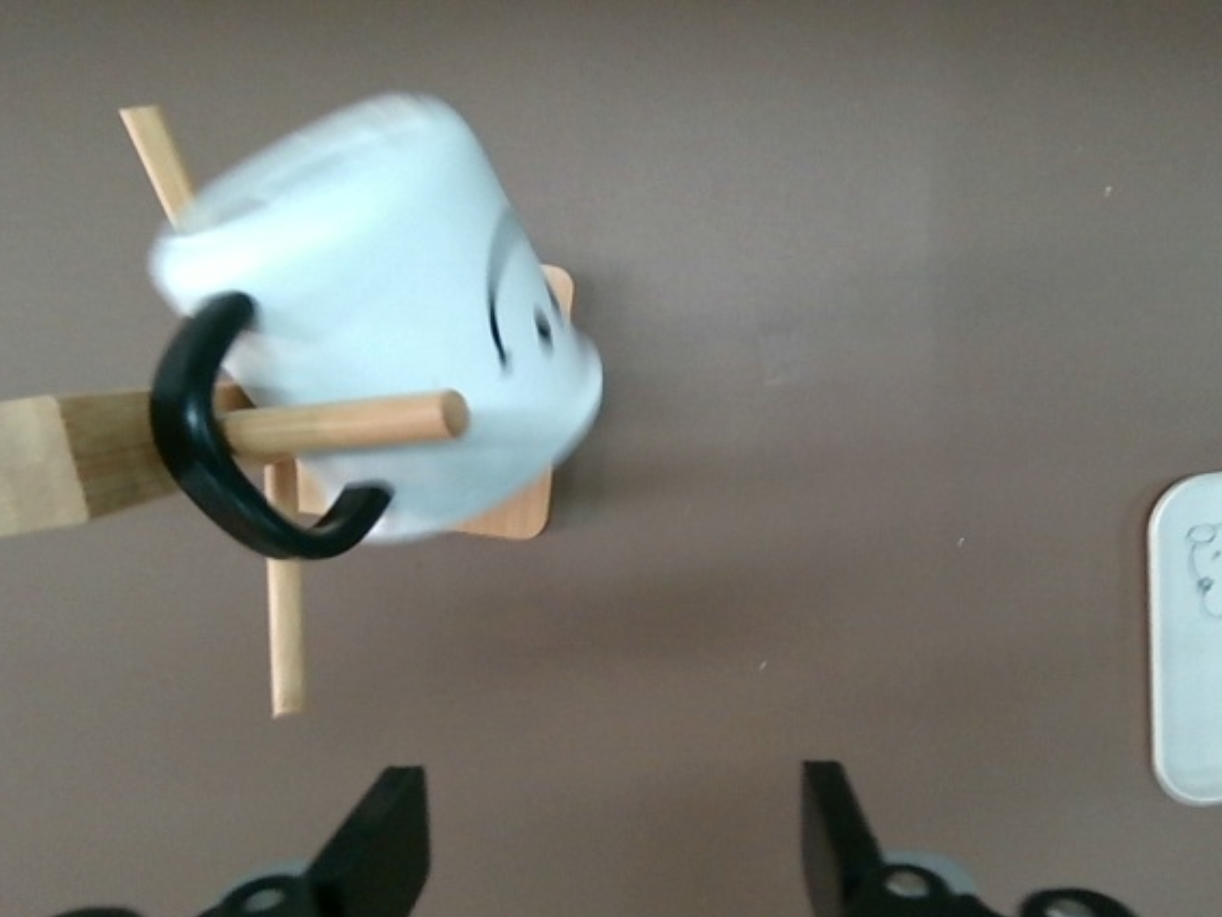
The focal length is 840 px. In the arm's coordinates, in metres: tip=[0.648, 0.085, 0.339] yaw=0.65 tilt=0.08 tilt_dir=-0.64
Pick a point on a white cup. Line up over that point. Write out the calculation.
White cup: pixel (368, 231)
Going straight down, the gripper lands at: (638, 490)
Gap right in the image ~ -0.056 m
Gap up in the image ~ 0.116 m
Image right, in the arm's axes = (cos(yaw), sin(yaw)) = (cos(0.65), sin(0.65)) = (0.796, 0.605)
Image up, in the arm's axes = (-sin(yaw), cos(yaw)) = (-0.605, 0.796)
Move = gap right * image right + gap up * image up = -0.056 * (0.796, 0.605) + 0.116 * (-0.605, 0.796) = (-0.115, 0.058) m
Goal = tip + move = (0.648, 0.085) + (-0.115, 0.058) = (0.533, 0.143) m
Length of the move = sqrt((-0.115)**2 + 0.058**2) = 0.129 m
Lined up to begin with (within 0.02 m)? 0.129 >= 0.02, so no
